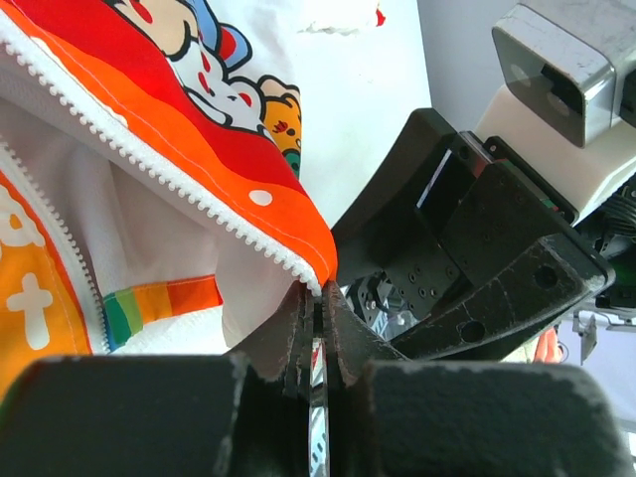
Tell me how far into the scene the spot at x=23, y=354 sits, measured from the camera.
0.160m.
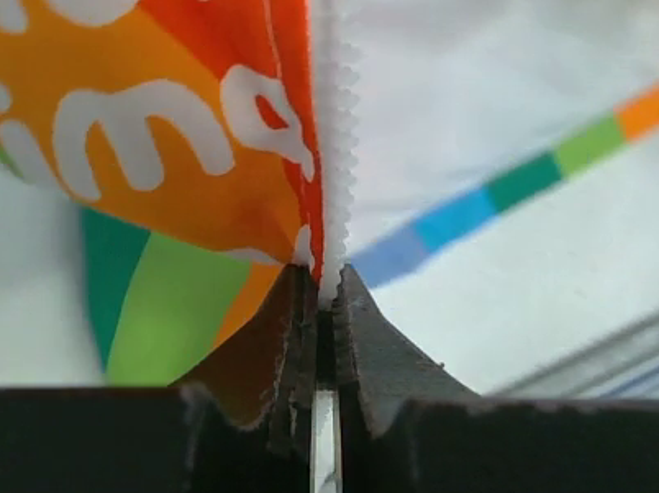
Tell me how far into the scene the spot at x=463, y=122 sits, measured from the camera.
0.238m.
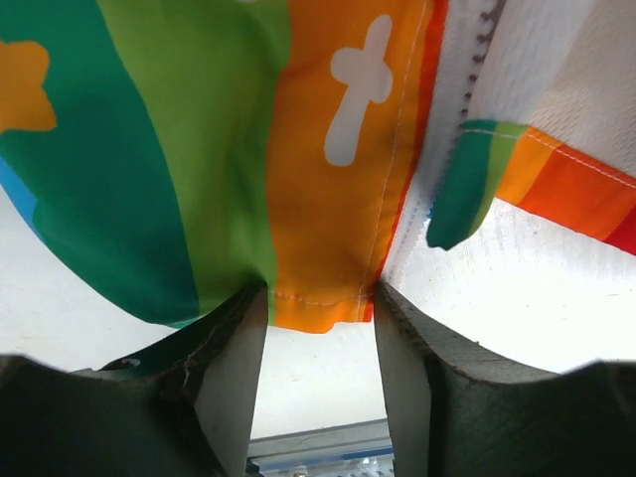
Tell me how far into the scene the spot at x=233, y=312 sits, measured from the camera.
0.109m.
